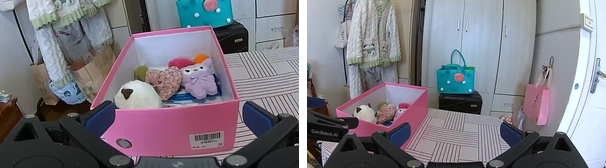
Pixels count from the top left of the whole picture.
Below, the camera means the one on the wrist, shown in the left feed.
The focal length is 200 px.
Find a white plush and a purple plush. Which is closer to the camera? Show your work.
White plush: at (137, 96), depth ≈ 32.3 cm
Purple plush: at (200, 80), depth ≈ 39.1 cm
Compare the depths: 32.3 < 39.1
Closer to the camera: white plush
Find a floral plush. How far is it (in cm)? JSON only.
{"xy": [166, 81], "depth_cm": 39.8}
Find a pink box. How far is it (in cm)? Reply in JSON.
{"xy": [173, 132], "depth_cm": 26.3}
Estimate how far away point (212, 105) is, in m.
0.239
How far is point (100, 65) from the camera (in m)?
1.161
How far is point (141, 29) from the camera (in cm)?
150.9
